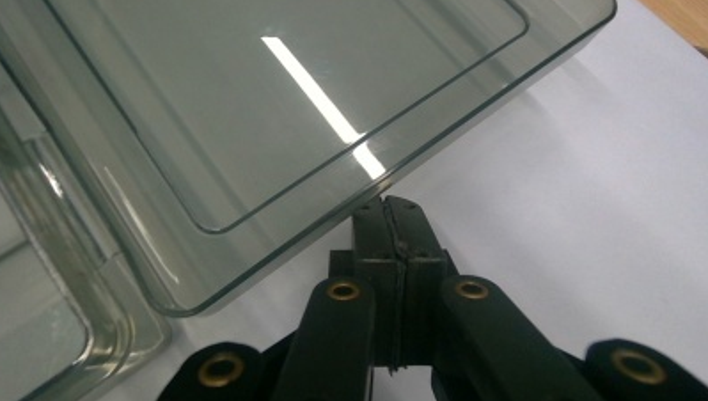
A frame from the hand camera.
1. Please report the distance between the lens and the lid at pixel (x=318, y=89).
12.4 centimetres
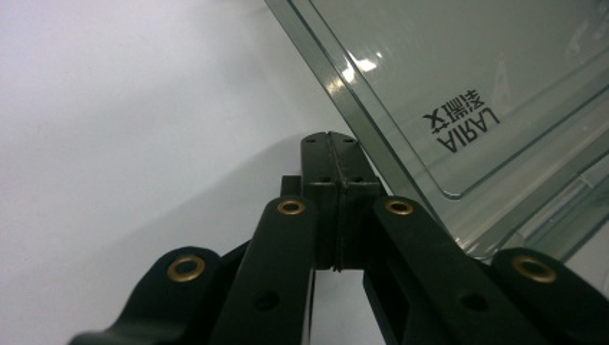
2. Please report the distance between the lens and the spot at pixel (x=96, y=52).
10.5 centimetres
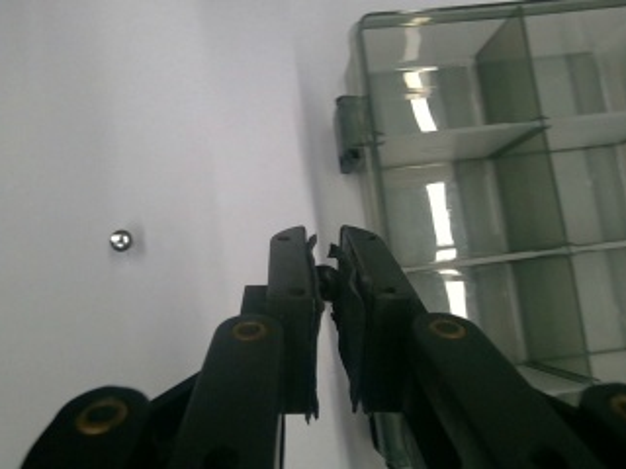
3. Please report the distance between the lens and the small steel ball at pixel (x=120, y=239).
17.5 centimetres
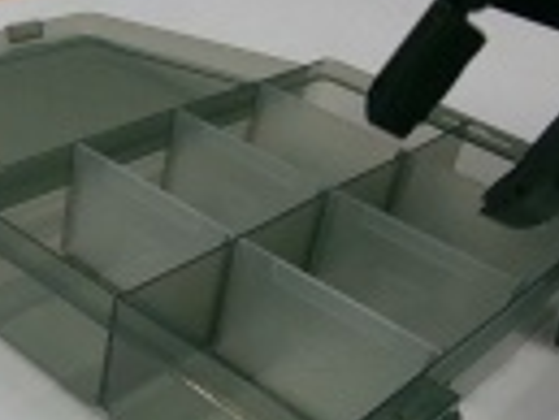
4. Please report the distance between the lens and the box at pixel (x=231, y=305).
26.8 centimetres
